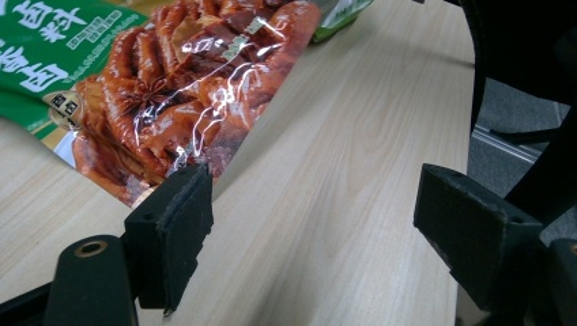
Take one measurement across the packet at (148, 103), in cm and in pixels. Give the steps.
Actual size: about 14.3 cm
Endpoints: (8, 103), (267, 103)
Size in the image = 267 - 8 = 259 px
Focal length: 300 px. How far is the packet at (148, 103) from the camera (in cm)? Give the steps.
Distance from the camera = focal length * actual size / size in the image = 300 * 14.3 / 259 = 16.6 cm
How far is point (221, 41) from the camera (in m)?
0.18
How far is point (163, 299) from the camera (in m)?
0.07
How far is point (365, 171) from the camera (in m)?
0.19
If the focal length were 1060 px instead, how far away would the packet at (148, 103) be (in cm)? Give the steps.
Distance from the camera = focal length * actual size / size in the image = 1060 * 14.3 / 259 = 58.5 cm
